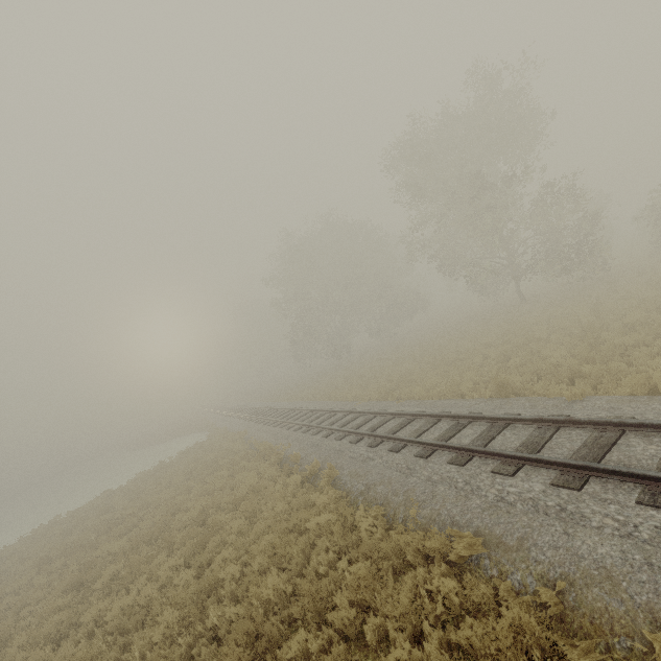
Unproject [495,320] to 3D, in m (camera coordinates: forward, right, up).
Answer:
(24.43, 12.06, 0.73)

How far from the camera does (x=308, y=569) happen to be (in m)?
7.21

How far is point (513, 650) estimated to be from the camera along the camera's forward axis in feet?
13.1

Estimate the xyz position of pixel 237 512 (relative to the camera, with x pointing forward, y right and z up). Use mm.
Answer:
(11250, -3138, -6143)

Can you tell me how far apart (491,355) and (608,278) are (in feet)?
40.6

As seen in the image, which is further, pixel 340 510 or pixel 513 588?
pixel 340 510

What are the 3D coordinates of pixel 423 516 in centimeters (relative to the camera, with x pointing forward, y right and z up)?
(700, 195, -391)

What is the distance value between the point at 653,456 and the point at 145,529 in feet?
53.9

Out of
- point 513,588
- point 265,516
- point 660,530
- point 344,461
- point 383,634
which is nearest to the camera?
point 660,530

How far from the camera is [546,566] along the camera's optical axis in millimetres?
4756

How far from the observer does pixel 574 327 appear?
15433 millimetres

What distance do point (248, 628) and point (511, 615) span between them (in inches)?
174

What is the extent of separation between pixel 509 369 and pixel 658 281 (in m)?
9.30

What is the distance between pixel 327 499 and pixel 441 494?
11.2 feet

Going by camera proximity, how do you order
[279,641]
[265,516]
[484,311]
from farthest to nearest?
[484,311] → [265,516] → [279,641]

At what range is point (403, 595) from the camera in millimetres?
5084

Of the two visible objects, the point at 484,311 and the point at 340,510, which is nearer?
the point at 340,510

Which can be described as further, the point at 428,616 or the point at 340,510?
the point at 340,510

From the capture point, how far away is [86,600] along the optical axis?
9.71 metres

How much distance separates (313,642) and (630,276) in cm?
2454

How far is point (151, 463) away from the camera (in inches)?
1353

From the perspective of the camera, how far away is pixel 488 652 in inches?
153
